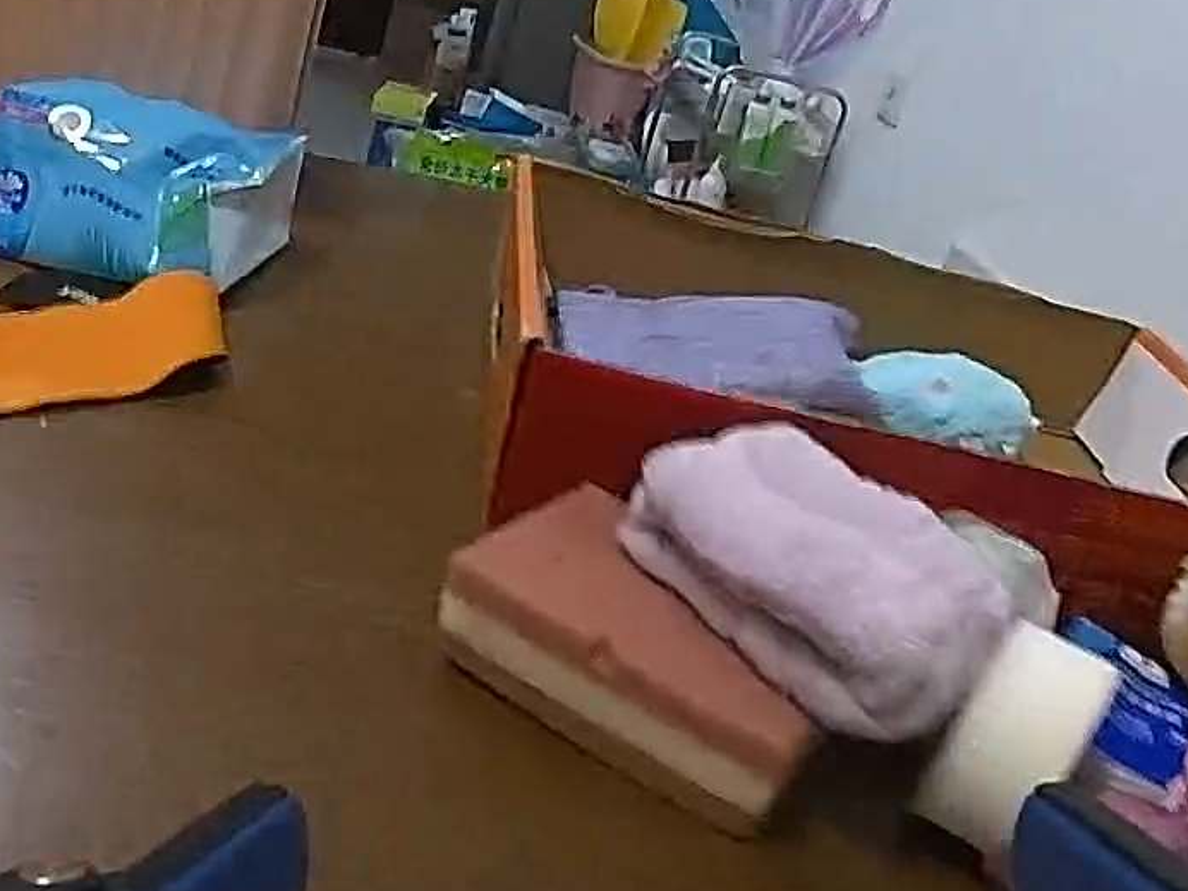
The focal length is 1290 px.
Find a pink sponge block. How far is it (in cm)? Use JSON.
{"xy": [605, 675], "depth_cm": 30.9}
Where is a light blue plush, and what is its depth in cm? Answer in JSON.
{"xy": [948, 395], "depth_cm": 54.7}
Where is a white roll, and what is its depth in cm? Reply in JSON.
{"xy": [1017, 730], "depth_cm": 29.7}
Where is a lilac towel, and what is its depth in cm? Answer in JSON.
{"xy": [811, 581], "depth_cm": 30.1}
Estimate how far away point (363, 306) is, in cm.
54.0
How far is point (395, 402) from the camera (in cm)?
46.4
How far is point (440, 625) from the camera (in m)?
0.33
